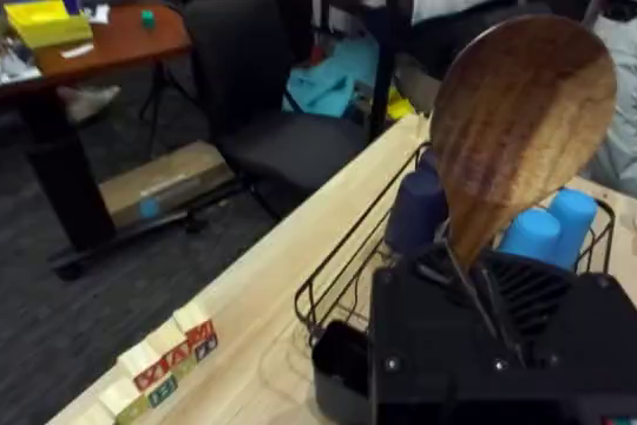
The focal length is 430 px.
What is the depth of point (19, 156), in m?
2.085
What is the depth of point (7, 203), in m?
1.833
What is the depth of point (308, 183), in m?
1.404
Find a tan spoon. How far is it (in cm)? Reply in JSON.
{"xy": [523, 113], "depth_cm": 17.9}
